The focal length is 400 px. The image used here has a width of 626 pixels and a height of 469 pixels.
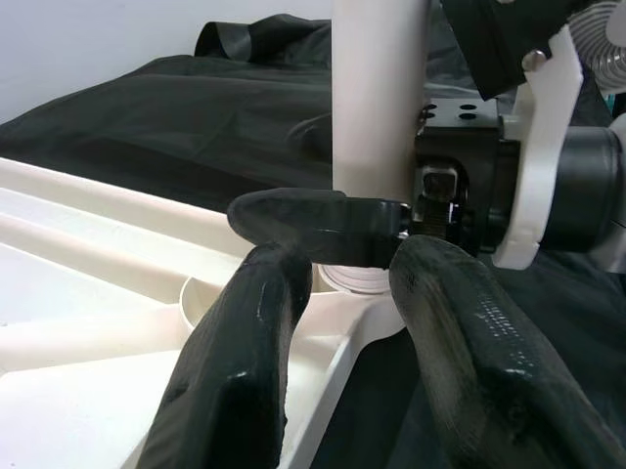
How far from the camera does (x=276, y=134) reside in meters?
0.369

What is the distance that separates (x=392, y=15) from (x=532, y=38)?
51mm

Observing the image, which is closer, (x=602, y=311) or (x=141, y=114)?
(x=602, y=311)

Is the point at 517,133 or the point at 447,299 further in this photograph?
the point at 517,133

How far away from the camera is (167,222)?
0.246m

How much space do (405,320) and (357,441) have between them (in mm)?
113

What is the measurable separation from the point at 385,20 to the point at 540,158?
0.229ft

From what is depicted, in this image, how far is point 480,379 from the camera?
57mm

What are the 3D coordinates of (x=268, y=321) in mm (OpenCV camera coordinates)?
(-8, 14, 65)

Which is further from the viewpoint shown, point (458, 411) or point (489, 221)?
point (489, 221)

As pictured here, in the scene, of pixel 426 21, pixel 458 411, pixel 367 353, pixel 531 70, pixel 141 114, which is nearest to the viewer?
pixel 458 411

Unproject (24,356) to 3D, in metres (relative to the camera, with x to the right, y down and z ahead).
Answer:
(-0.140, 0.059, 0.191)

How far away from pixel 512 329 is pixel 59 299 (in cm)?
24.3

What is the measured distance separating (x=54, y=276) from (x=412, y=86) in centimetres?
23.1

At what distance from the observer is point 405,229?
0.459 feet

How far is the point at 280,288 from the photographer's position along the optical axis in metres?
0.075

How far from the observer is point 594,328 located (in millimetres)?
210

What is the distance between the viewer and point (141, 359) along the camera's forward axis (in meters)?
0.189

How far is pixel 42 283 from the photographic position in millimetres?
239

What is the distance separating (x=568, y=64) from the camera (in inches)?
4.19

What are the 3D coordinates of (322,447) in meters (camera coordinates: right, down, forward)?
(0.002, 0.090, 0.169)

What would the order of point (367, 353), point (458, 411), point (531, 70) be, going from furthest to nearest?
point (367, 353), point (531, 70), point (458, 411)

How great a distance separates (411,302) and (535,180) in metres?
0.075
